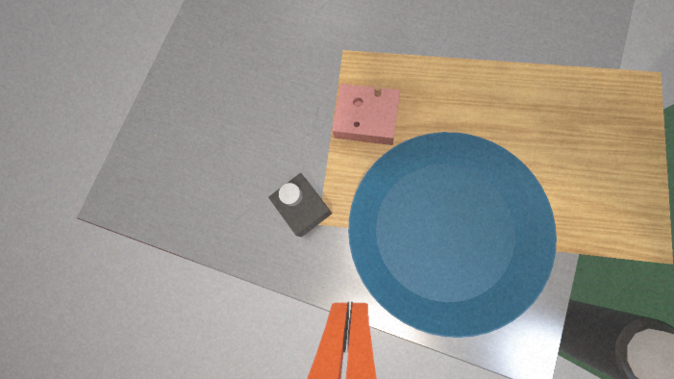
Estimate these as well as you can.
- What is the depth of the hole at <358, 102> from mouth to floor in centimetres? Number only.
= 1.0
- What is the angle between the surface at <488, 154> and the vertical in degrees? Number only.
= 47
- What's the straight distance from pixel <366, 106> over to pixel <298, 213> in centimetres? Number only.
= 18.0
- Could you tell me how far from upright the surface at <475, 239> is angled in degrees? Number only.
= 90
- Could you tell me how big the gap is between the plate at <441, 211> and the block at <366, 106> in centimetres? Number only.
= 1.5
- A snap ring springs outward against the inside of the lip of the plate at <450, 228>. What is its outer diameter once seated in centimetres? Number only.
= 26.0
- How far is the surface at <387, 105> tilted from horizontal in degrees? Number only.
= 0
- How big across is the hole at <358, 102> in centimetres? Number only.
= 1.5
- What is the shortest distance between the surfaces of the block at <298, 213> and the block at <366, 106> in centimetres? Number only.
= 7.4
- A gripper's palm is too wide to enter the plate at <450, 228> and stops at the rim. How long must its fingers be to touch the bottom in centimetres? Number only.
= 3.1
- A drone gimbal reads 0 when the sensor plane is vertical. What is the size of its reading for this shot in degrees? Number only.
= 75
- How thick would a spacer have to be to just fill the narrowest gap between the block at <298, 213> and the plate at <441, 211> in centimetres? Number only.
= 2.8
